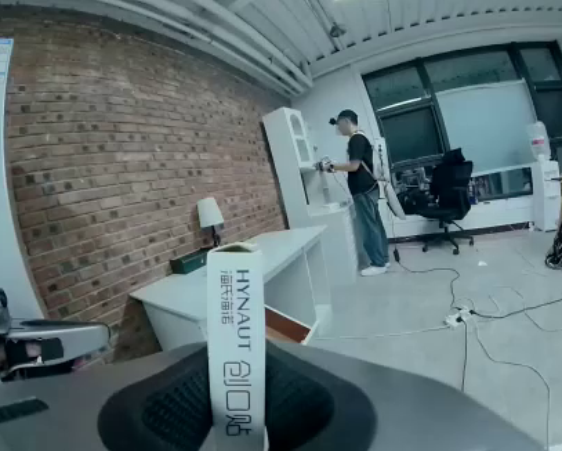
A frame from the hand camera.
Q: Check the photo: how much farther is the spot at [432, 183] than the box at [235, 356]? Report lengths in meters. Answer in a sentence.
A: Depth difference is 2.91 metres.
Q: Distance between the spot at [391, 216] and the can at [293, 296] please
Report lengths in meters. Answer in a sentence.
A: I don't see any can in this image.
